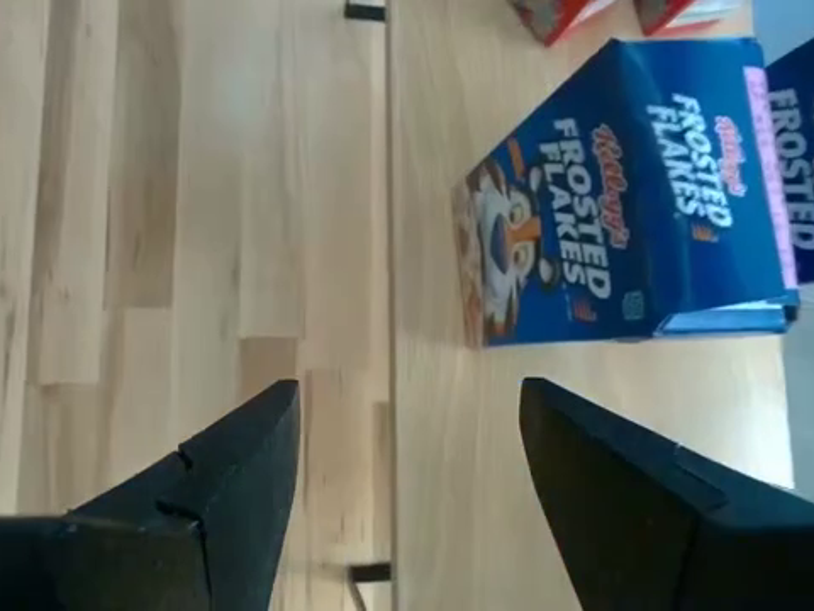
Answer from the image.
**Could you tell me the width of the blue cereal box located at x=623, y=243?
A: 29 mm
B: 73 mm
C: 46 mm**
B

